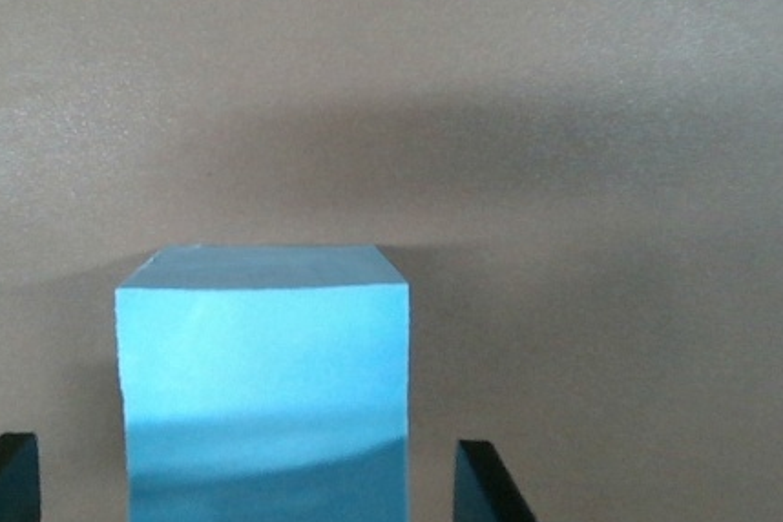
<question>How far does the blue block sit to either side of the jaws? Tell me briefly.</question>
<answer>Estimate: 0.4 cm right.</answer>
<question>in the cam frame, jaws up or down toward the blue block
Answer in a sentence.</question>
<answer>The gripper should go up.</answer>
